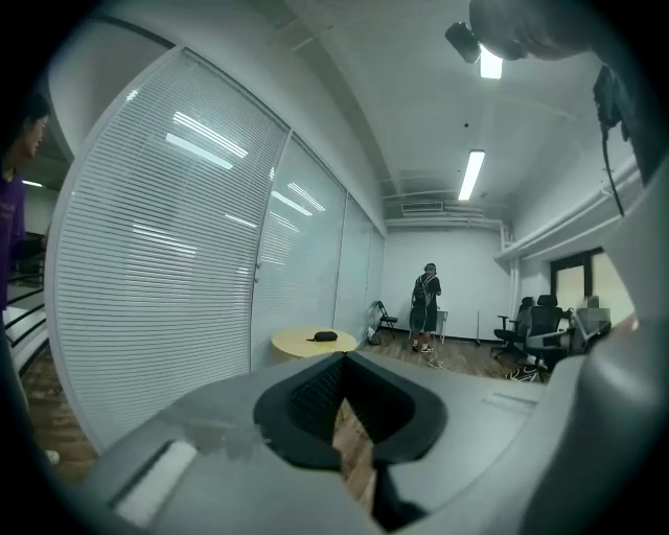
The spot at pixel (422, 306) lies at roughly 2.661 m from the camera.
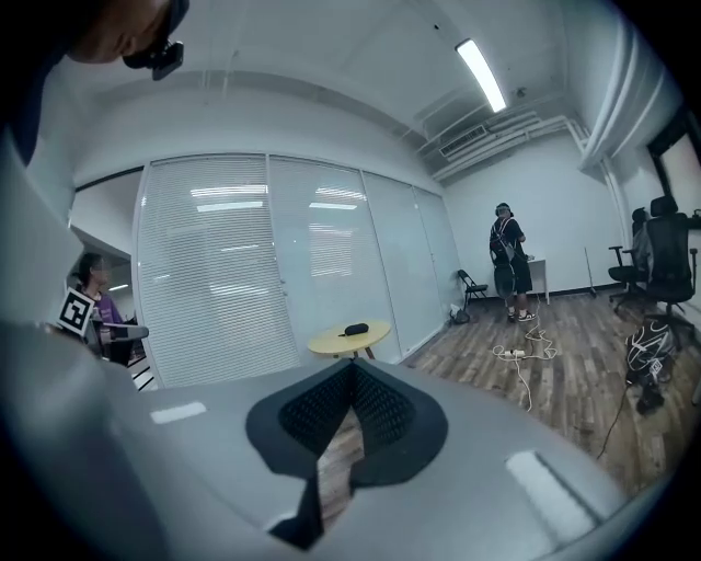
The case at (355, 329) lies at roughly 1.126 m from the camera.
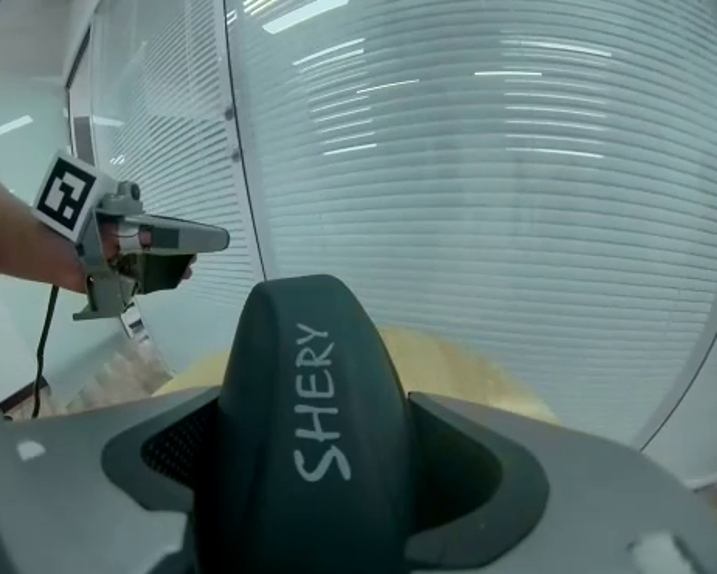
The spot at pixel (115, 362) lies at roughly 1.181 m from the camera.
